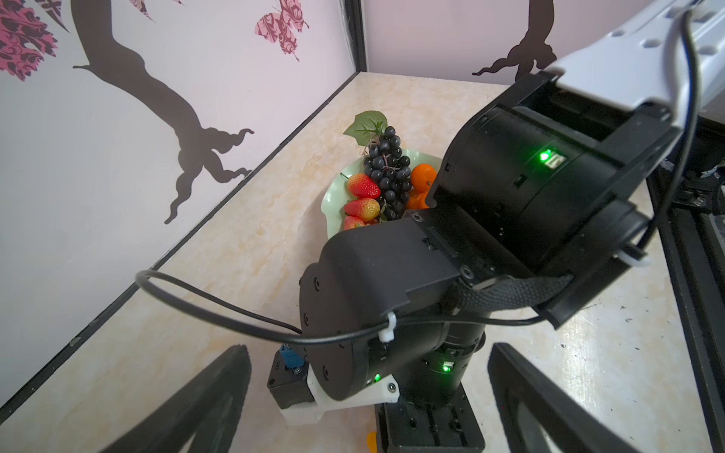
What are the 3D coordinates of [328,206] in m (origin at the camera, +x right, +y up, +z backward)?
(-0.059, 0.013, -0.399)

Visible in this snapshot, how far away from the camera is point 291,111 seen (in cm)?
68.2

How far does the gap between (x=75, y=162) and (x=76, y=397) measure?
28.8 centimetres

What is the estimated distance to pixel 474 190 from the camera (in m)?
0.134

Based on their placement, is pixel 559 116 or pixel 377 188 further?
pixel 377 188

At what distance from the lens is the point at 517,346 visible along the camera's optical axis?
0.300 m

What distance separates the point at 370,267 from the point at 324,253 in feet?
0.086

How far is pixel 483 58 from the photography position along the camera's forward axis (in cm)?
72.9

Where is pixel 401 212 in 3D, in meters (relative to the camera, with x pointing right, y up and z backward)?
(0.057, 0.004, -0.414)

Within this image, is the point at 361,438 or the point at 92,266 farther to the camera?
the point at 92,266

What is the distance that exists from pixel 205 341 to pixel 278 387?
0.767 ft

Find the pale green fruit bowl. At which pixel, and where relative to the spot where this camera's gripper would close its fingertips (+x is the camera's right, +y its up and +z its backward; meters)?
(331, 200), offset (-0.055, 0.073, -0.314)

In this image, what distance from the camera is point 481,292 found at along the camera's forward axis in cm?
10.9

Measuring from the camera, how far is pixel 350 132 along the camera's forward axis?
44.8 cm

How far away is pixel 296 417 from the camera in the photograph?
190mm

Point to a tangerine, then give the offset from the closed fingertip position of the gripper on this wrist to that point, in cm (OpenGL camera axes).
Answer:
(424, 174), offset (9.3, 11.0, -30.8)

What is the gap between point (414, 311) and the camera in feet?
0.363

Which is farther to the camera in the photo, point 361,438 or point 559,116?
point 361,438

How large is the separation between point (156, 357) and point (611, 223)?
0.480m
